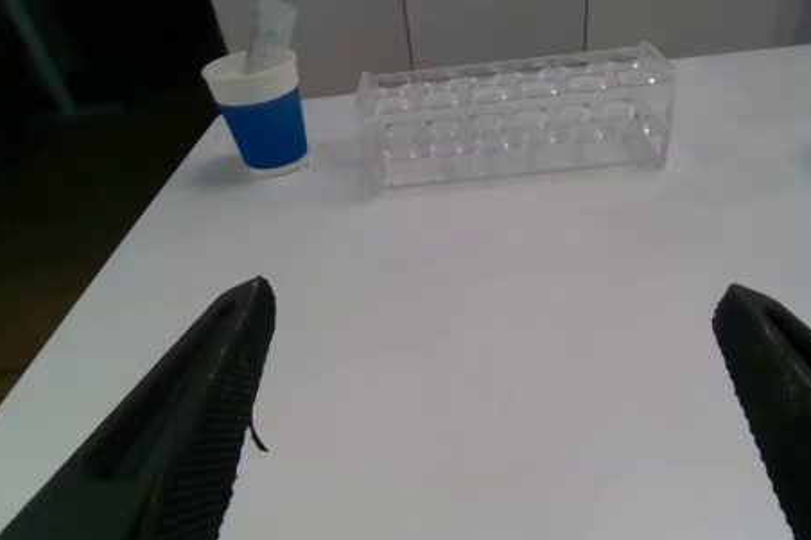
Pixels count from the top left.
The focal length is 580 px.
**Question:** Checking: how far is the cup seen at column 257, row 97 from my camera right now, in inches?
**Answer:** 18.4 inches

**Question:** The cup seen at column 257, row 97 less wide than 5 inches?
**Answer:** Yes

